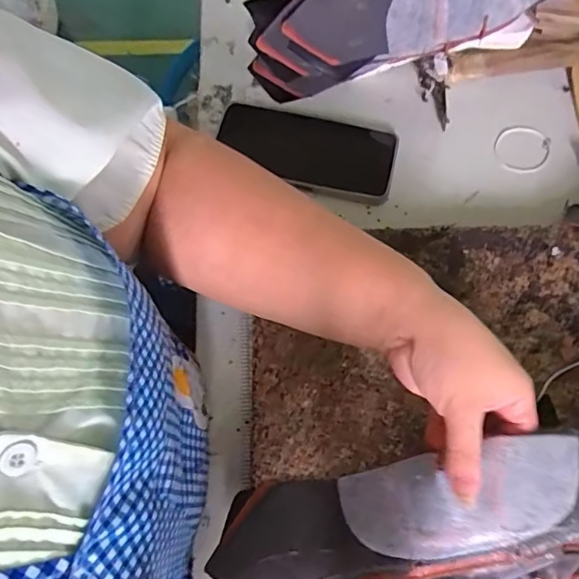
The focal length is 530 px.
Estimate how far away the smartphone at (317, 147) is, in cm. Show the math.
Opposite edges: (217, 135), (392, 171)
Real size across the line of sight ~ 16.4 cm
Apparent size = sqrt((392 - 217)**2 + (171 - 135)**2) = 179 px
Depth = focal length * real size / apparent size = 530 * 16.4 / 179 = 48.6 cm
